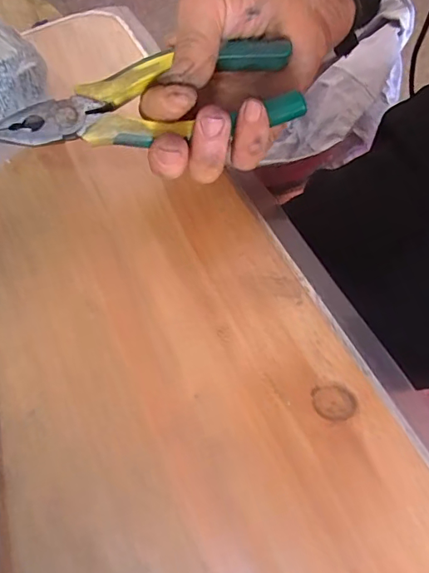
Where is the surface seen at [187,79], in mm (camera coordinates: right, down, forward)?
(-12, -95, 214)

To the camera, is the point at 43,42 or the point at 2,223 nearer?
the point at 2,223

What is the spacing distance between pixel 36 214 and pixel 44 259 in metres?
0.032

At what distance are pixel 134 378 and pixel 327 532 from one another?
0.108 meters

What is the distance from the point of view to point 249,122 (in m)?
0.233

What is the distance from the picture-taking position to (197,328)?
0.263 metres

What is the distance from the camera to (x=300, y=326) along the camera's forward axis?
10.38 inches

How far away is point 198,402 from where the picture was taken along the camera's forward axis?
9.82 inches

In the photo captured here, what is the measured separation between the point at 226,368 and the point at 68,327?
0.278 ft

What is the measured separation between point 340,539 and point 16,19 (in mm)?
433

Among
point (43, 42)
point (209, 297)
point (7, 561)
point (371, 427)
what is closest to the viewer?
point (7, 561)

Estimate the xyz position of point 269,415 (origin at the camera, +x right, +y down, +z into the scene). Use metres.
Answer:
(0.026, 0.059, 0.248)

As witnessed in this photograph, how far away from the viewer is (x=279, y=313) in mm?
266

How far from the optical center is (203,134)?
22.7 centimetres

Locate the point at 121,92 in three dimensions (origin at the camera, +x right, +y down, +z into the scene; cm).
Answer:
(-4.7, -9.9, 23.9)

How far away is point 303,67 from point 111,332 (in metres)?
0.176

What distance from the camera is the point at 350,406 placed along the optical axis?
249 millimetres

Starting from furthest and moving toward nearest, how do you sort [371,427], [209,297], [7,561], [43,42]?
[43,42]
[209,297]
[371,427]
[7,561]

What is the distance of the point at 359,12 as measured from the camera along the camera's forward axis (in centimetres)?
28.1

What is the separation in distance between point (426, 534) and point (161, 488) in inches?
4.50

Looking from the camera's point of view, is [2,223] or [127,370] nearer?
[127,370]

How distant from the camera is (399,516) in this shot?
9.20 inches

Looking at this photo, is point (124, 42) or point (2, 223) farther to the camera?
point (124, 42)
